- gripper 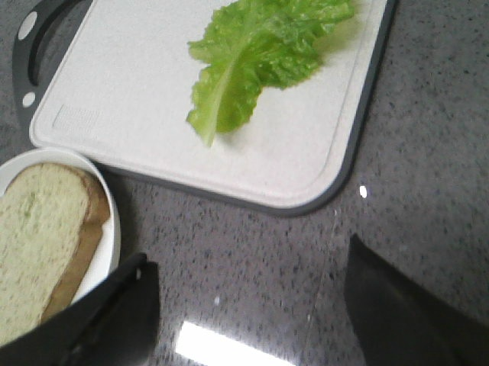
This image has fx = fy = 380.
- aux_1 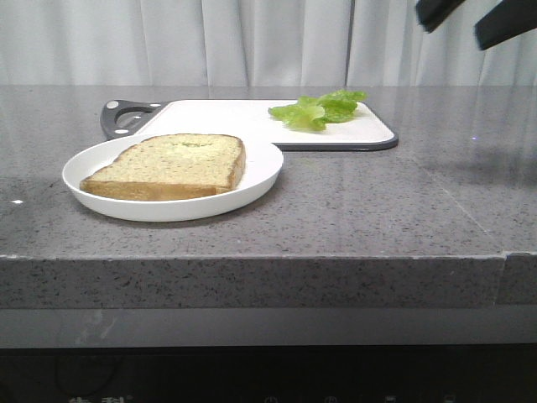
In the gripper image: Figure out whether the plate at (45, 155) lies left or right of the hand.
Left
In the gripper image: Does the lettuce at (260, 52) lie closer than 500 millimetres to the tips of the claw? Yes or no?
Yes
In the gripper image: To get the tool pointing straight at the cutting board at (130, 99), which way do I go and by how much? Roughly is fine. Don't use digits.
One hundred five millimetres left and fifteen millimetres up
